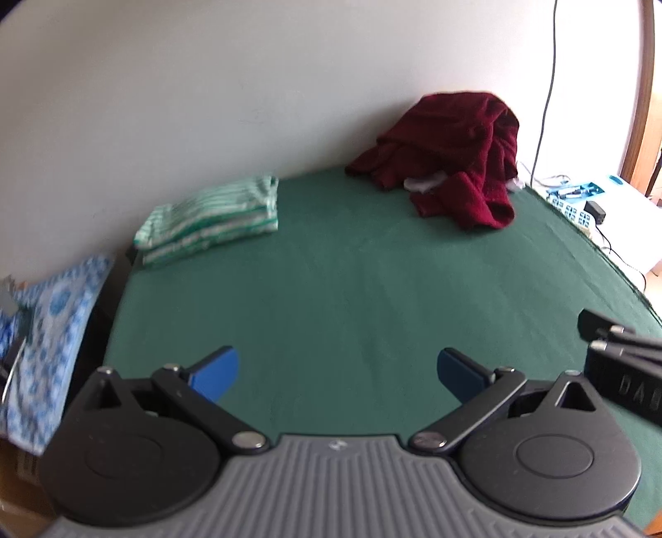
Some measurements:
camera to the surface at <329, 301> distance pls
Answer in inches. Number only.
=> 14.7
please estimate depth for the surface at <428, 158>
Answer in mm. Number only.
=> 507
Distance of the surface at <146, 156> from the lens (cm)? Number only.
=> 50.7
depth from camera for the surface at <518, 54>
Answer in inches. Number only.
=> 19.9
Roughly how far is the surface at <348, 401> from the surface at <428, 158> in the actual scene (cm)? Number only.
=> 42.6
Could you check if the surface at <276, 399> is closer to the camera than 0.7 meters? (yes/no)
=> Yes
